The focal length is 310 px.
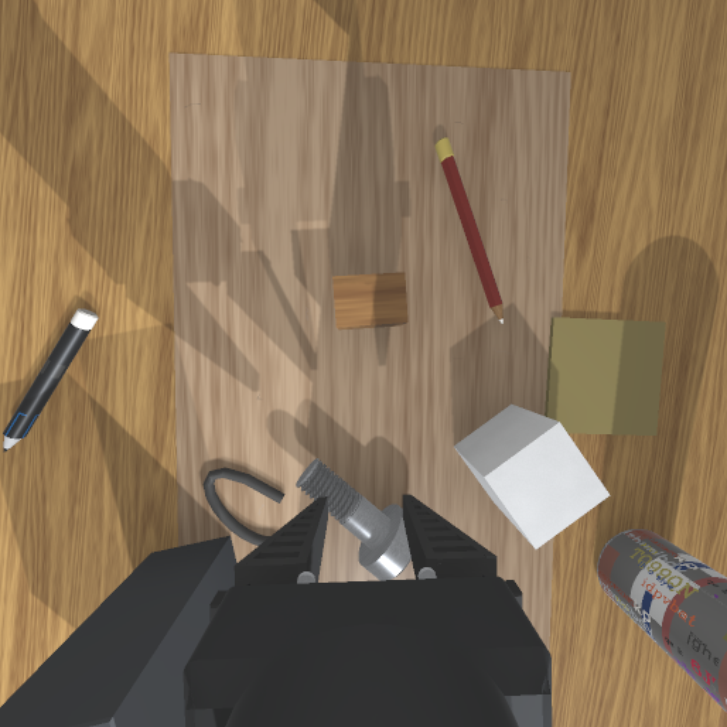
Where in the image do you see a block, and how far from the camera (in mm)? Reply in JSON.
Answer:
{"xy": [532, 473], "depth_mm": 154}

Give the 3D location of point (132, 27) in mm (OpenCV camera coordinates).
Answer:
(-138, -200, 179)

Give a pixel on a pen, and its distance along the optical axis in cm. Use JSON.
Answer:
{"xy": [48, 376], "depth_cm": 18.1}

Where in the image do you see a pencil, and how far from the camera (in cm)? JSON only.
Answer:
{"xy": [470, 227], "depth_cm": 18.4}

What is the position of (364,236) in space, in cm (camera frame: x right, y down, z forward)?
(0.0, -8.0, 19.0)

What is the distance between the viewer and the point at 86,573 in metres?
0.198

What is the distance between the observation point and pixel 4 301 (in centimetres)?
18.6

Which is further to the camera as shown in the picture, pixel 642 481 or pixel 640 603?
pixel 642 481

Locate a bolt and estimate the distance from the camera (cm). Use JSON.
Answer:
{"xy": [362, 521], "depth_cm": 17.2}

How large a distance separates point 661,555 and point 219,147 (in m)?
0.358

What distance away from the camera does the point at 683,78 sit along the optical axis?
192 mm

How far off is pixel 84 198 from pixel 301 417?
0.187 meters

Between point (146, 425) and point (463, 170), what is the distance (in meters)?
0.255

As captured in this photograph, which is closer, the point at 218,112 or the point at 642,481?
the point at 218,112

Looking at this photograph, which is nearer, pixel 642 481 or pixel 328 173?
pixel 328 173

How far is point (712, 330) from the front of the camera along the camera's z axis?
0.664 ft

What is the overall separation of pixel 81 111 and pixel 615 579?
43.2 cm

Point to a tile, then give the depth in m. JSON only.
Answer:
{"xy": [604, 375], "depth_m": 0.198}

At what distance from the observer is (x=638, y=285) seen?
0.199 meters

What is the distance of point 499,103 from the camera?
0.188m

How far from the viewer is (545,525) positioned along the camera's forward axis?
15.6 cm

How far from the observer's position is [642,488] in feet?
0.681

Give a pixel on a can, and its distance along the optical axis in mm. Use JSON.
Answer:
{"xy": [692, 618], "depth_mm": 152}
